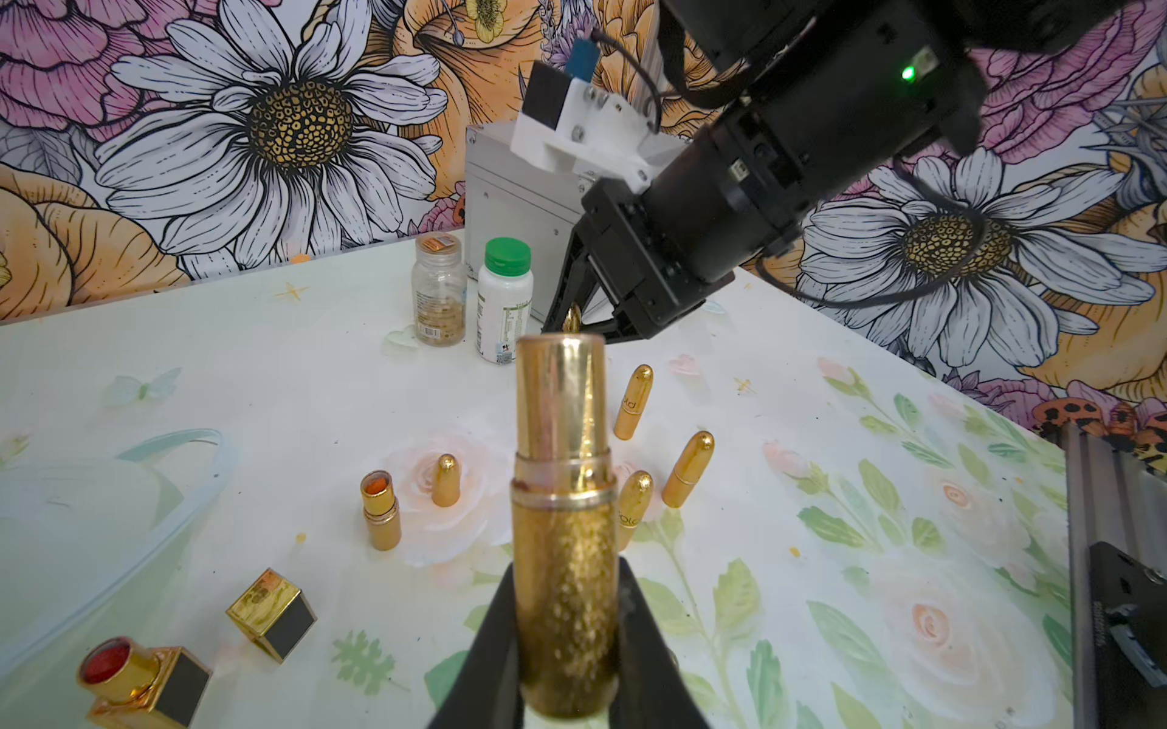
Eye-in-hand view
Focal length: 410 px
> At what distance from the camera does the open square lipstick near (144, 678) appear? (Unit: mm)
171 millimeters.
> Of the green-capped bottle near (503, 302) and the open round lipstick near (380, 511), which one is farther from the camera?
The green-capped bottle is further.
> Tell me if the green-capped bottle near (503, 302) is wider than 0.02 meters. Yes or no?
Yes.
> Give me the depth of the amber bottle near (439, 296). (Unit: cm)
Around 38 centimeters.
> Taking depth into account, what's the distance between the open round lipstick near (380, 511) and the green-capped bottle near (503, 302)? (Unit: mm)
The distance is about 185 millimeters.
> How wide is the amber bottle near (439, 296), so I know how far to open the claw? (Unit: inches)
The amber bottle near (439, 296): about 2 inches.
